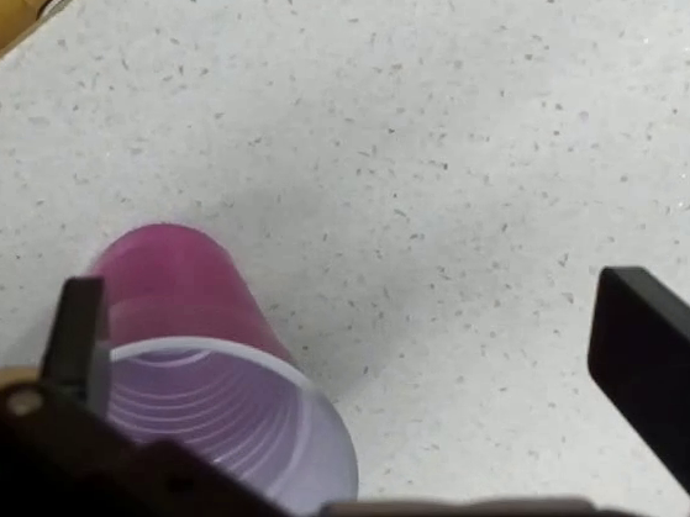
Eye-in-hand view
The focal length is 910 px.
Let me know whether the spot at pixel (190, 133) is farther from the camera than 30 inches. Format: JSON
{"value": false}
Is the spot at pixel (219, 328) at a shallower depth than the spot at pixel (358, 70)? Format: JSON
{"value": true}
Distance of the spot at pixel (390, 125) from the lens (inches)? Format: JSON
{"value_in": 13.1}
